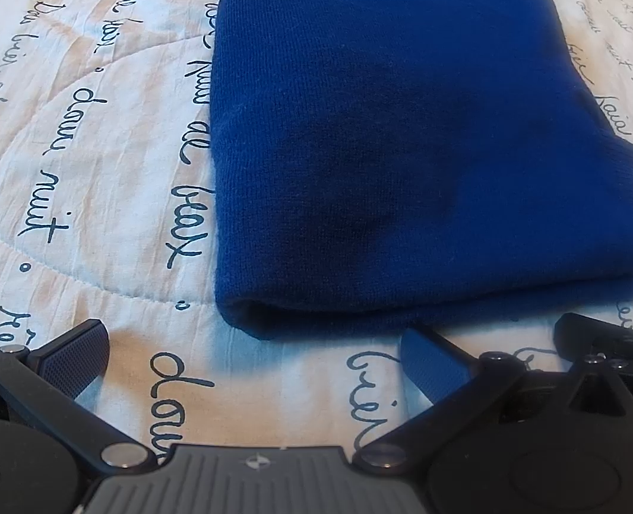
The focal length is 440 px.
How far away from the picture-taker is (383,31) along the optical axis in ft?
0.64

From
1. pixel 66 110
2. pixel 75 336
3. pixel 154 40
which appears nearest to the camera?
pixel 75 336

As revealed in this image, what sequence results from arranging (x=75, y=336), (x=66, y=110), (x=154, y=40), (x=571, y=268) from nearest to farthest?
1. (x=75, y=336)
2. (x=571, y=268)
3. (x=66, y=110)
4. (x=154, y=40)

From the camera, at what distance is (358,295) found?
14.5 centimetres

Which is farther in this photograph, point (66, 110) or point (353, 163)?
point (66, 110)

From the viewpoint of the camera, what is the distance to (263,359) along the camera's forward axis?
149mm

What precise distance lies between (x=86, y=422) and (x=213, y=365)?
0.259ft

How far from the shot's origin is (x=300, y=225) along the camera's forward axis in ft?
0.45

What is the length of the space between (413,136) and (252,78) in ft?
0.23

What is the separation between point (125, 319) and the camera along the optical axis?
0.15 metres

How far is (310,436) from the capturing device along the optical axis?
13.8 cm

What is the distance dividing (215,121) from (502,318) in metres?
0.14

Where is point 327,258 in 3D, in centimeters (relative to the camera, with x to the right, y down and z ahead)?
(0.4, 0.0, 14.2)

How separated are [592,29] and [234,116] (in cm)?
37.0

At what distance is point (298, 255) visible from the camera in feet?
0.44

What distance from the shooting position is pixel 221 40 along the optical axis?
0.19 metres

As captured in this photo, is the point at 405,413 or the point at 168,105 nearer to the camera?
the point at 405,413

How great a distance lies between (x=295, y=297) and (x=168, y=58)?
16.5cm

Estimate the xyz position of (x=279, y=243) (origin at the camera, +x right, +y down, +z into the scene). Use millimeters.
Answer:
(-11, -4, 133)

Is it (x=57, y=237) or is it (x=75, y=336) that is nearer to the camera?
(x=75, y=336)

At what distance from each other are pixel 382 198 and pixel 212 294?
7.1cm

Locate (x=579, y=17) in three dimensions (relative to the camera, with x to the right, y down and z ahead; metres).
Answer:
(0.262, -0.218, 0.322)

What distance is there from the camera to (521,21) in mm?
227
